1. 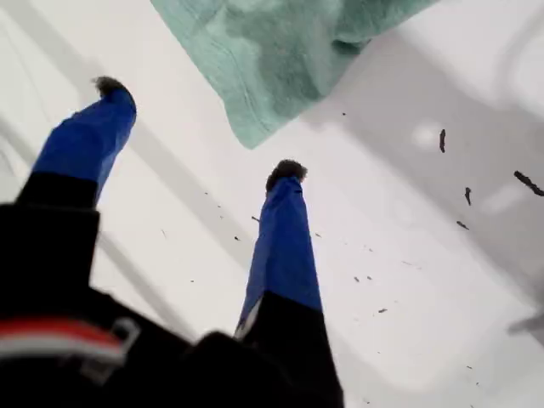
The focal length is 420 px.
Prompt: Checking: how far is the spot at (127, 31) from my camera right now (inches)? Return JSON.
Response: {"value_in": 10.5}

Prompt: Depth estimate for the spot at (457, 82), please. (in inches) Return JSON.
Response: {"value_in": 7.2}

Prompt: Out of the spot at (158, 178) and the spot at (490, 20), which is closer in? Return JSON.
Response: {"value": "spot at (490, 20)"}

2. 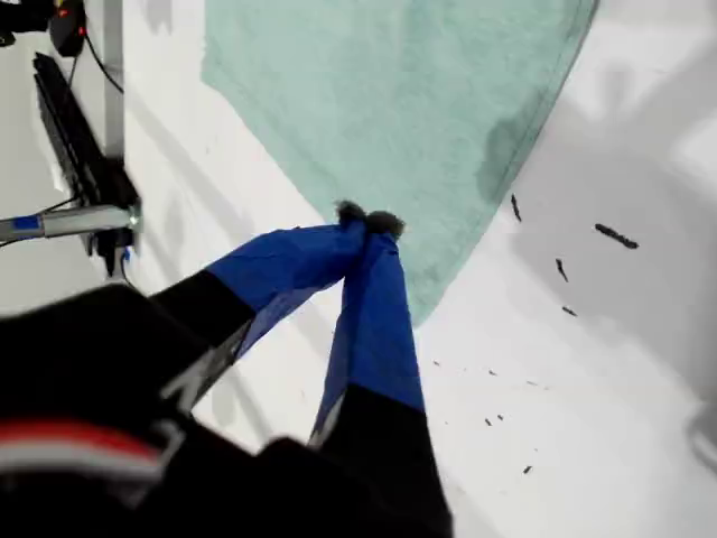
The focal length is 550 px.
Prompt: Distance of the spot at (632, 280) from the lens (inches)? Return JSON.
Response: {"value_in": 7.7}

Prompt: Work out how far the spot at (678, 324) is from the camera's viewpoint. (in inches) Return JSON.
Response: {"value_in": 7.4}

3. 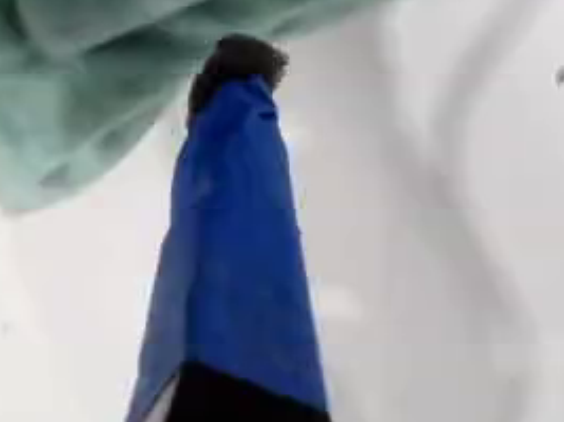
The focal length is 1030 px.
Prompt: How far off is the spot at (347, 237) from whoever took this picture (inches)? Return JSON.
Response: {"value_in": 9.4}

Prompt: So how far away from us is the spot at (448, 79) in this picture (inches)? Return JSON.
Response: {"value_in": 8.4}

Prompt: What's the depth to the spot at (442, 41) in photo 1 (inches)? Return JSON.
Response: {"value_in": 7.0}

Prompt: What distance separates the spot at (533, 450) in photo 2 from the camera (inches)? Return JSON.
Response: {"value_in": 9.7}

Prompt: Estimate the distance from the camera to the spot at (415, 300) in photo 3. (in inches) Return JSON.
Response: {"value_in": 9.6}

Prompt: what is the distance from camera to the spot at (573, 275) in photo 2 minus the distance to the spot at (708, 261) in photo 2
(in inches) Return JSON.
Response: {"value_in": 1.5}

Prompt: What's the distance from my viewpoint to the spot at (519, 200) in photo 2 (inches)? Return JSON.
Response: {"value_in": 8.8}

